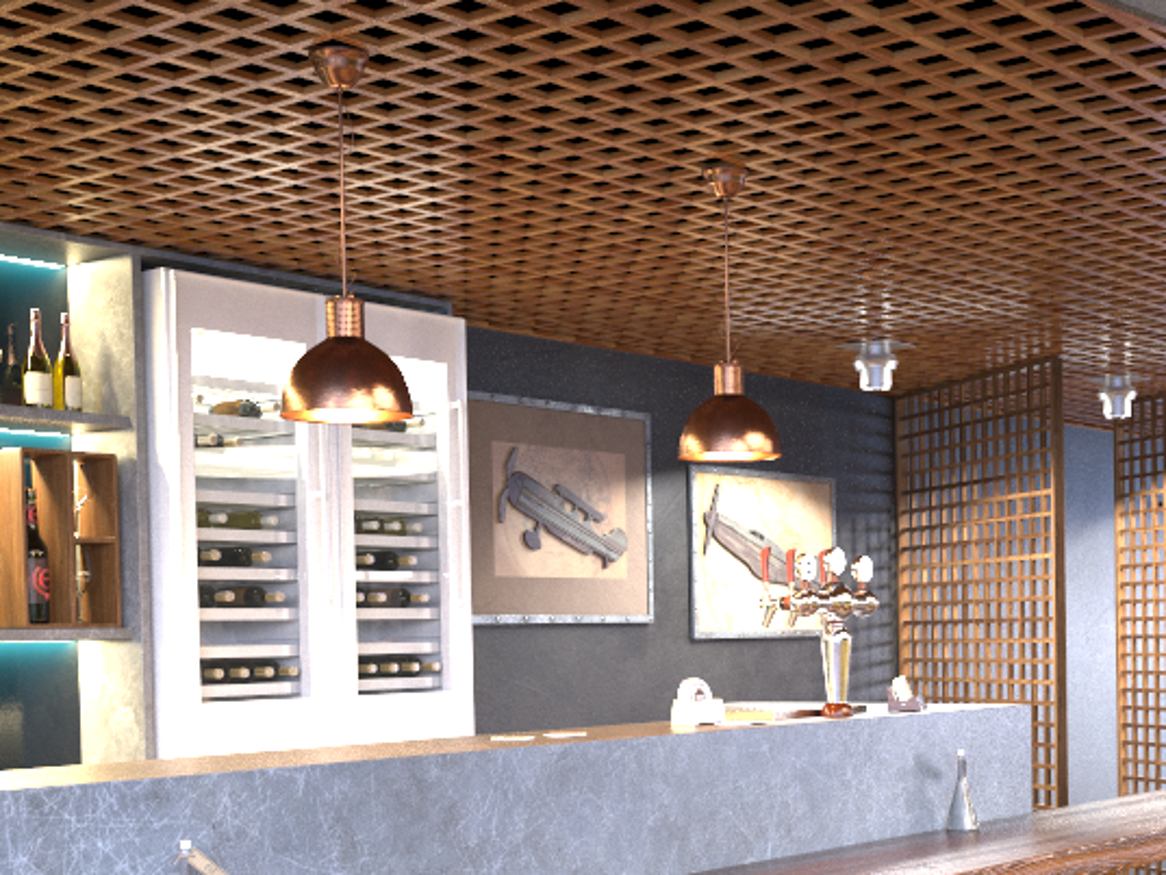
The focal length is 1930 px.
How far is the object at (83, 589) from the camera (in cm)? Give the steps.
Edge pixels: (82, 546), (84, 625)
Physical size ≈ 21.9 cm
Size in the image = sqrt((84 - 82)^2 + (625 - 546)^2) = 79 px
Distance = focal length * physical size / size in the image = 1930 * 21.9 / 79 = 535.0 cm
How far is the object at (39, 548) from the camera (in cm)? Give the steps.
Edge pixels: (33, 472), (35, 624)
Physical size ≈ 40.7 cm
Size in the image = sqrt((35 - 33)^2 + (624 - 472)^2) = 152 px
Distance = focal length * physical size / size in the image = 1930 * 40.7 / 152 = 516.8 cm
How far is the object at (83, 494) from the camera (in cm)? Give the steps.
Edge pixels: (82, 463), (82, 538)
Physical size ≈ 20.5 cm
Size in the image = 538 - 463 = 75 px
Distance = focal length * physical size / size in the image = 1930 * 20.5 / 75 = 527.5 cm
